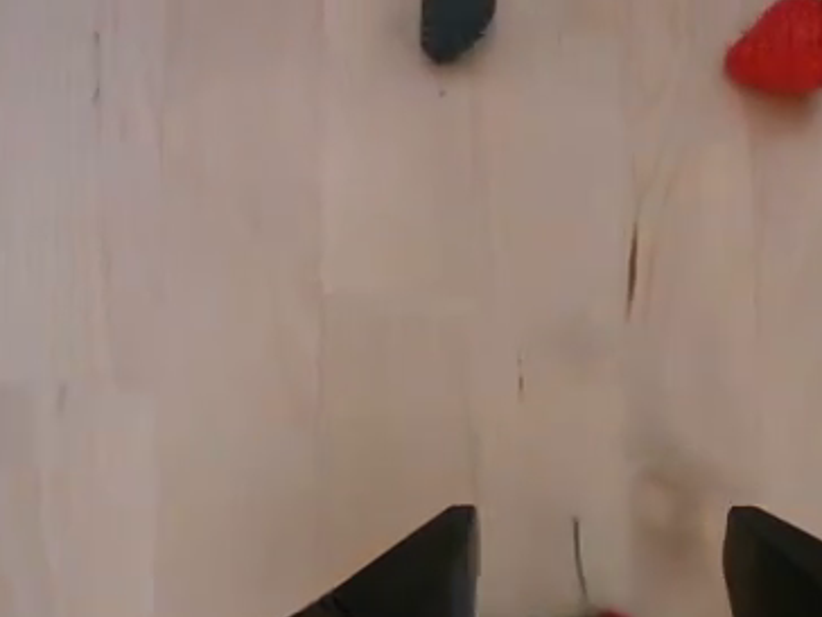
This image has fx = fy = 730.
the small red strawberry near (782, 57) height off gripper centerline, wrist view:
8.3 centimetres up
axial distance tip to the small red strawberry near (782, 57):
16.2 centimetres
the small red strawberry near (782, 57) lateral side:
right
